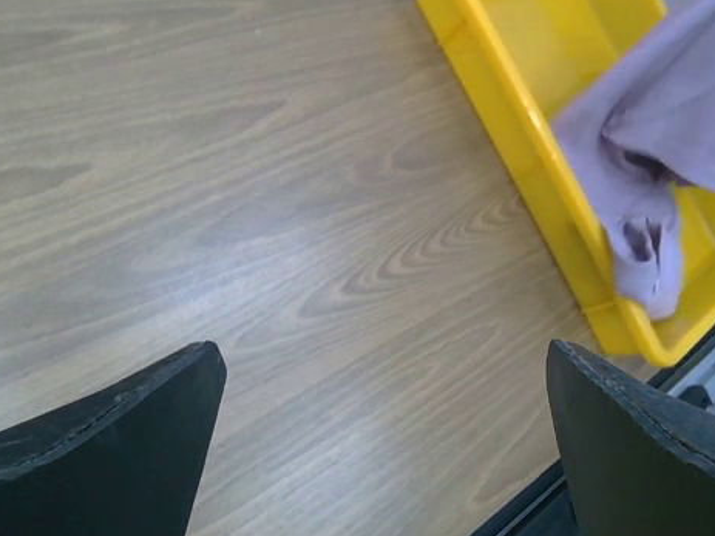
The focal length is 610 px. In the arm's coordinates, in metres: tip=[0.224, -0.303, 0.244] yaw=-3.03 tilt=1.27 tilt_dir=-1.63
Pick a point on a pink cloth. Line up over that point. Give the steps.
Pink cloth: pixel (658, 124)
Going straight down, the gripper lands at: (196, 436)
Error right in the image ≈ 0.329 m
Error up in the image ≈ 0.264 m
Image right, in the arm's axes = (cos(yaw), sin(yaw)) = (cos(-3.03), sin(-3.03)) = (-0.994, -0.111)
Image up, in the arm's axes = (-sin(yaw), cos(yaw)) = (0.111, -0.994)
Move = error right · image right + error up · image up = 0.329 · (-0.994, -0.111) + 0.264 · (0.111, -0.994) = (-0.298, -0.299) m
Goal = tip + move = (0.224, -0.303) + (-0.298, -0.299) = (-0.074, -0.602) m
Length of the move = √((-0.298)² + (-0.299)²) = 0.422 m
Lined up already (within 0.02 m)? 0.422 ≥ 0.02, so no
